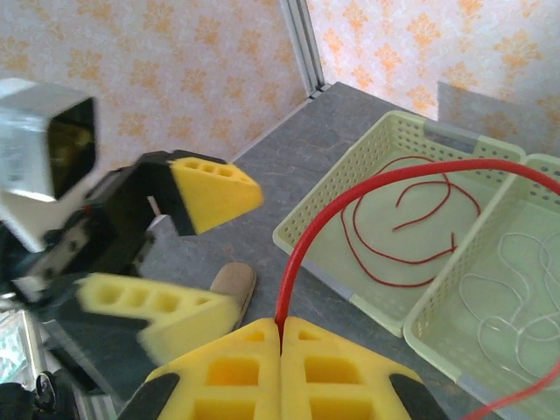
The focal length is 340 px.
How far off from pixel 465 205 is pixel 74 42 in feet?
2.081

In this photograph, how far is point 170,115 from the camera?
66.6 centimetres

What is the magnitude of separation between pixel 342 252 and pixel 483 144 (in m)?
0.246

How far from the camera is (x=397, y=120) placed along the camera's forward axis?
54.6 cm

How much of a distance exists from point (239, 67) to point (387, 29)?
298mm

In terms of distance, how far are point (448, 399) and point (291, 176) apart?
419 millimetres

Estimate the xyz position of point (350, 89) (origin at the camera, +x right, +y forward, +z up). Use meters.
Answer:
(0.147, 0.749, 0.258)

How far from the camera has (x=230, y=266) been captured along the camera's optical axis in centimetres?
53.2

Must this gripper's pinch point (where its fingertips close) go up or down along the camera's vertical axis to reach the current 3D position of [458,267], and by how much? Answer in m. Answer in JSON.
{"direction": "down", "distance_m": 0.034}

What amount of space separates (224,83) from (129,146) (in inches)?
8.97

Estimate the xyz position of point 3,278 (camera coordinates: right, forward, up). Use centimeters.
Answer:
(-14.7, 17.8, -3.8)

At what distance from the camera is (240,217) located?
0.625 metres

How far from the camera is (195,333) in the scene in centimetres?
13.9

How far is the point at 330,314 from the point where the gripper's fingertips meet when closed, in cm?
39.9

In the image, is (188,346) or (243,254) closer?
(188,346)

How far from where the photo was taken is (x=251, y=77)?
73.4 cm

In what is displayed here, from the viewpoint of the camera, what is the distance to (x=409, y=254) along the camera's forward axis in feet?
1.584

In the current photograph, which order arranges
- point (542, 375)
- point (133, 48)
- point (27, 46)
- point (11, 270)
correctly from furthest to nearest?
point (133, 48), point (27, 46), point (542, 375), point (11, 270)

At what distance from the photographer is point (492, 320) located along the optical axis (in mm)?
401

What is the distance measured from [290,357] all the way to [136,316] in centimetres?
8.6

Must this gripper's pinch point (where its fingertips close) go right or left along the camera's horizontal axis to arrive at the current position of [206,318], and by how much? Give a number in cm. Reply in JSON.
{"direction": "left", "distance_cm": 3.2}

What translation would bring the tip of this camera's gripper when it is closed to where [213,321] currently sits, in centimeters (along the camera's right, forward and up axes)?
(-3.0, 5.0, -1.3)

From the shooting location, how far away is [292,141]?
2.316 feet

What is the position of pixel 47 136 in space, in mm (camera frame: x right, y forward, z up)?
(-96, 138, 29)

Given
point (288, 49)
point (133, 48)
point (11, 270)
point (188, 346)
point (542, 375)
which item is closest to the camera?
point (188, 346)

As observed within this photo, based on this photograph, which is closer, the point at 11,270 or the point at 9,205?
the point at 9,205

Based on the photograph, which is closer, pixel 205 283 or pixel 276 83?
pixel 205 283
